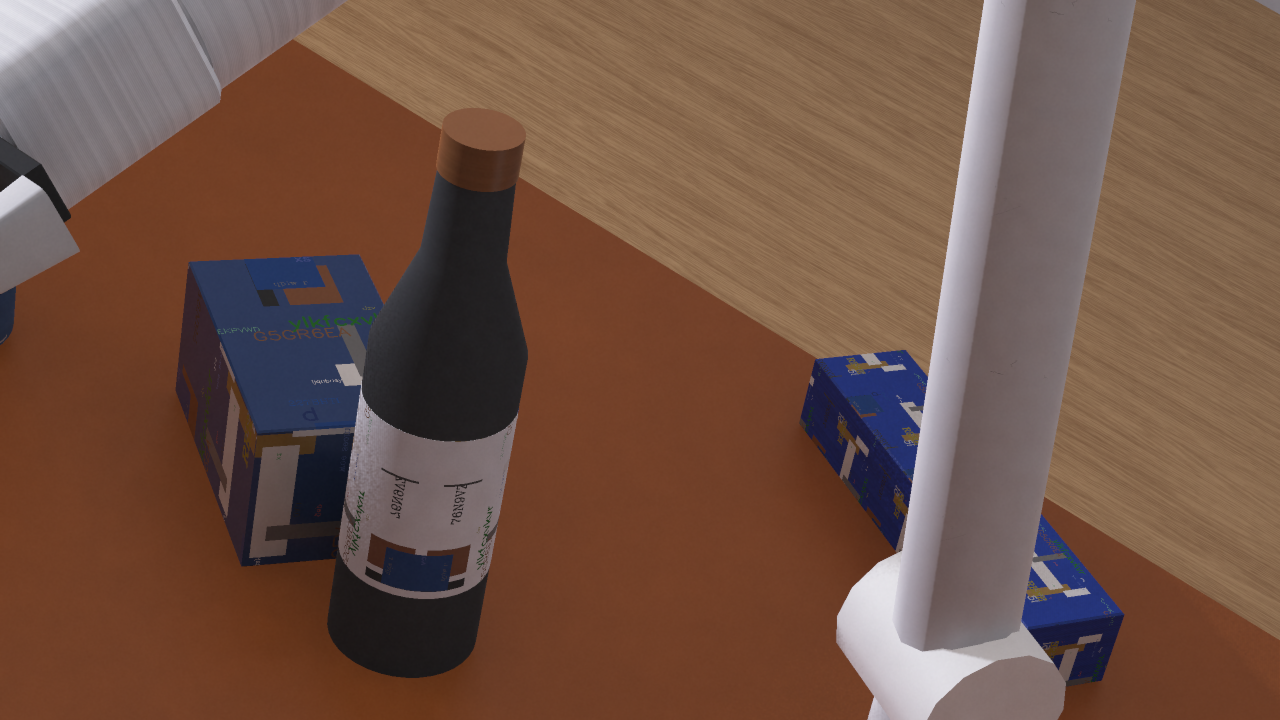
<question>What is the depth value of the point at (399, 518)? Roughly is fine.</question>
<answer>1.06 meters.</answer>
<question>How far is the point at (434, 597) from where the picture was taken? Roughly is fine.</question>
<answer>1.08 meters.</answer>
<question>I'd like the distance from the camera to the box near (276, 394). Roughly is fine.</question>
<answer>1.13 meters.</answer>
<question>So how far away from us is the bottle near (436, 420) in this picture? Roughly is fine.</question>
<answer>1.04 meters.</answer>
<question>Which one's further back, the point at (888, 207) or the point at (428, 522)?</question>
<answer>The point at (888, 207).</answer>
